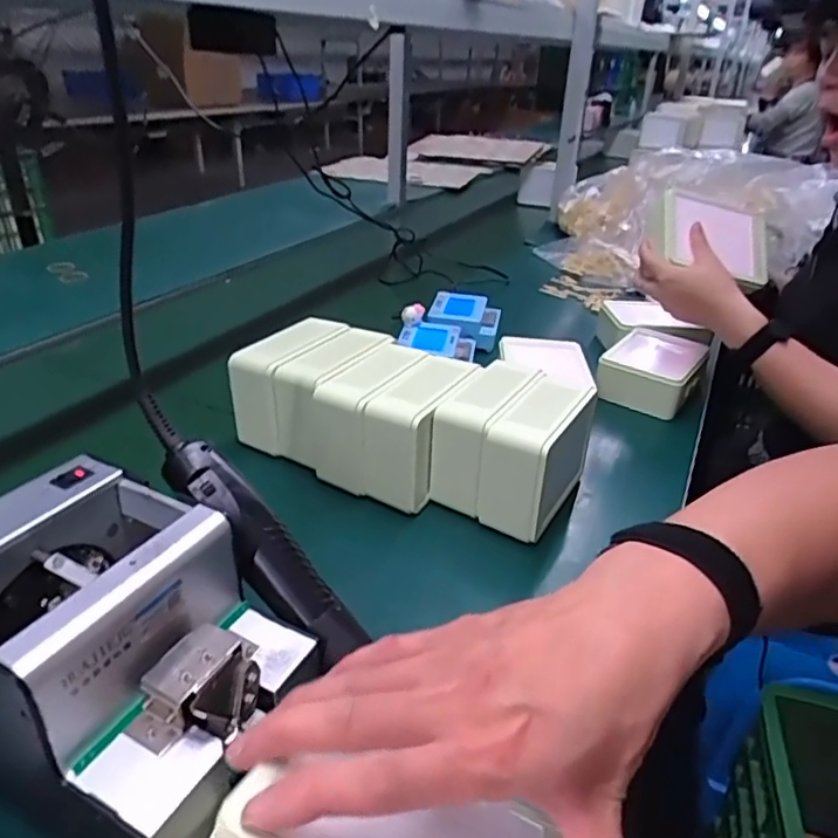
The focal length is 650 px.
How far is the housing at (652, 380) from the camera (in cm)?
84.1
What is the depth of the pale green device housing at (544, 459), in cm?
60.3
